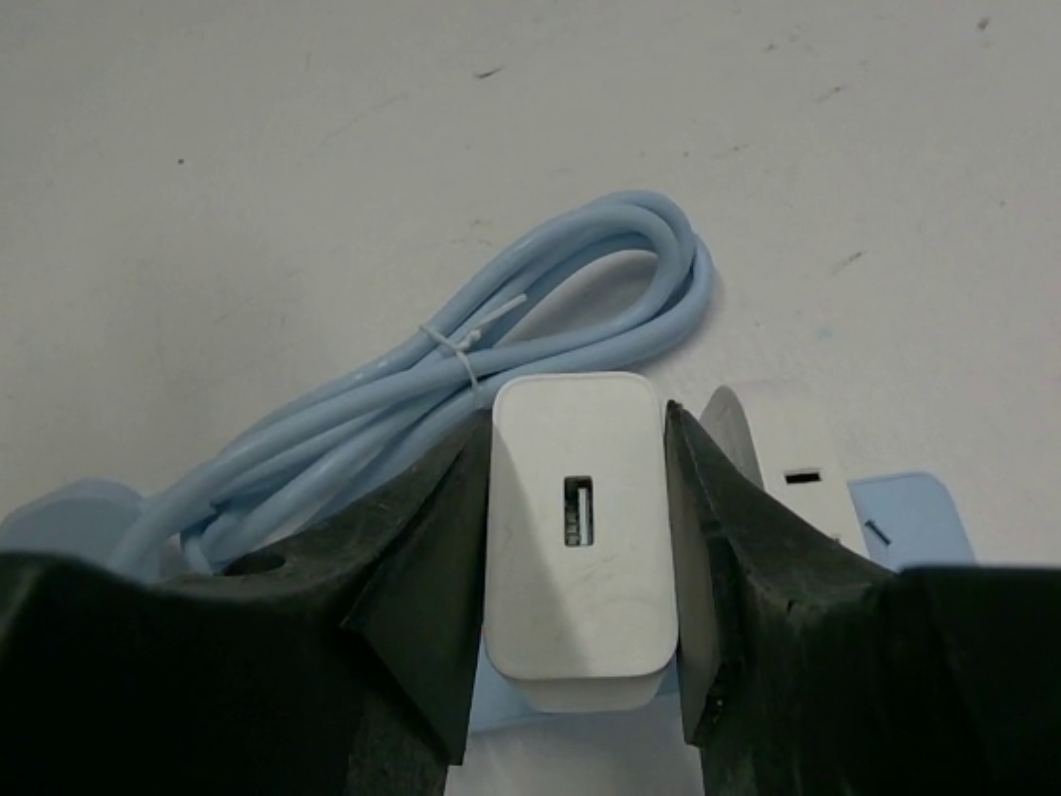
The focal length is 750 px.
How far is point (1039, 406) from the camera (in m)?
0.233
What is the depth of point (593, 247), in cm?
23.7
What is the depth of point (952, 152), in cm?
28.6
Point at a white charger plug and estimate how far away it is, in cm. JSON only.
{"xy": [580, 573], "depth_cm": 12.1}
